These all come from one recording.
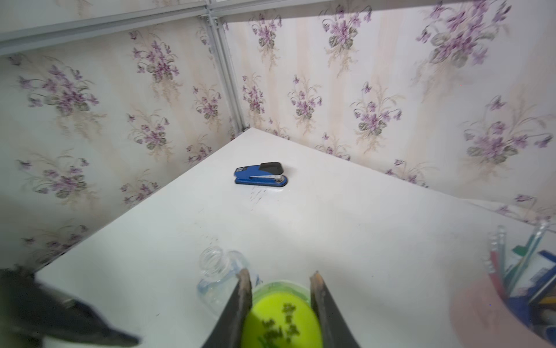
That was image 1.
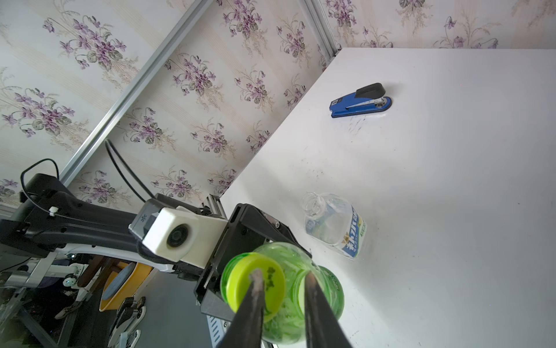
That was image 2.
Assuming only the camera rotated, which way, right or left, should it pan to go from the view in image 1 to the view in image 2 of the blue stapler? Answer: left
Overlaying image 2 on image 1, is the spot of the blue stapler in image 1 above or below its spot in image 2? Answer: below
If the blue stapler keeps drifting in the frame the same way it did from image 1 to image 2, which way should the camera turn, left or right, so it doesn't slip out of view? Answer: right
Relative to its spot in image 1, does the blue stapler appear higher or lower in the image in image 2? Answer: higher
